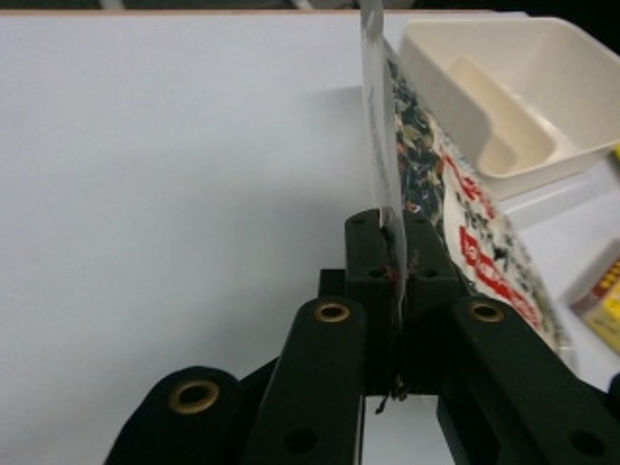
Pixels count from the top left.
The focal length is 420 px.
The distance from the point at (481, 260) to the tray near (524, 88) is 0.41 metres.
The photo places the tray near (524, 88) at a depth of 0.47 metres.
The camera's distance to the point at (481, 390) comes out to 0.06 metres.
The range from the camera to the point at (0, 109) is 0.31 metres.
The camera sees the point at (595, 258) at a depth of 0.34 metres.
